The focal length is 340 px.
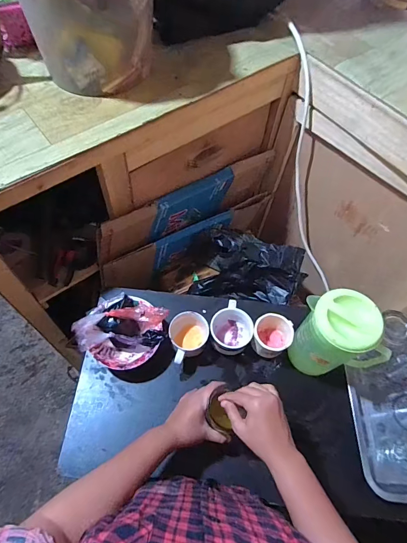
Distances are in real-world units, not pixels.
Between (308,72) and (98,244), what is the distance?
590 millimetres

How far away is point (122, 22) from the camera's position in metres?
0.58

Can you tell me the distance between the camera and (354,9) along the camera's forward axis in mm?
885

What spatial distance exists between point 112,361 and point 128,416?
112 millimetres

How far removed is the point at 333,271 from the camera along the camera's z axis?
39.82 inches

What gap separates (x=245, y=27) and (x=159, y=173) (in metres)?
0.40

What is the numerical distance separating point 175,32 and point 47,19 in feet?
0.91

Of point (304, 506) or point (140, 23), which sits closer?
point (304, 506)

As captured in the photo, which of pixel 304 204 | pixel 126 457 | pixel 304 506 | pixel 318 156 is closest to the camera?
pixel 304 506

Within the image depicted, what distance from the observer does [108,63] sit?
2.033ft

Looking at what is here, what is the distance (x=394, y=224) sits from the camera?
32.29 inches

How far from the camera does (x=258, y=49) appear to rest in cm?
77.0

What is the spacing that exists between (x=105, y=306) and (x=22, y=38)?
23.23 inches

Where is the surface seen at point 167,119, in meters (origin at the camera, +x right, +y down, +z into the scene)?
(-0.070, -0.282, 0.650)

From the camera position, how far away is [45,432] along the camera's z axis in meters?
1.33

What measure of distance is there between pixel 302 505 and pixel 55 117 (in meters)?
0.73

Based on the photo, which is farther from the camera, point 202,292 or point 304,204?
point 304,204

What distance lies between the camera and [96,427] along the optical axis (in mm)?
642

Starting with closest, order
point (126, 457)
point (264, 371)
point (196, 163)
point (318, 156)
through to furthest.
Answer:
point (126, 457), point (264, 371), point (196, 163), point (318, 156)

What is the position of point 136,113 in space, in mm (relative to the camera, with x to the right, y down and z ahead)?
(-126, -289, 636)

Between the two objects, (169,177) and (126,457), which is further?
(169,177)

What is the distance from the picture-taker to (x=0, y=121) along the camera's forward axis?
60.8cm

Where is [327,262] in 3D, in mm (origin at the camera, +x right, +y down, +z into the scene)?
(357, -24, 1018)
